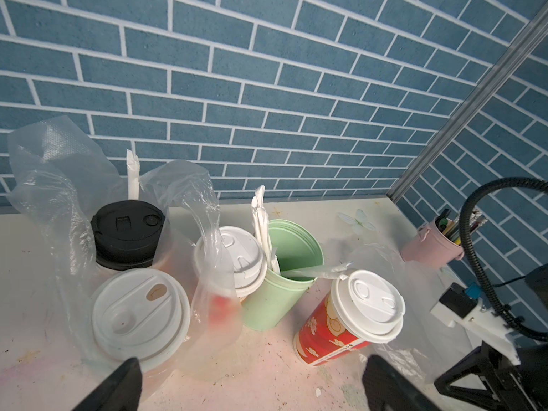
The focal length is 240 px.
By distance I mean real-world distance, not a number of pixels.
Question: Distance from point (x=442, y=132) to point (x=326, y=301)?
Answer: Approx. 69.4 cm

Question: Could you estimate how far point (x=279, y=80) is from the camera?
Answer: Approx. 46.6 cm

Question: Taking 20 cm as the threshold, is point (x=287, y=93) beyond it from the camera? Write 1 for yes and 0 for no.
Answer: 1

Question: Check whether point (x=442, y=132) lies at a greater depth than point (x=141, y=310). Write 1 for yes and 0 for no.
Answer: 1

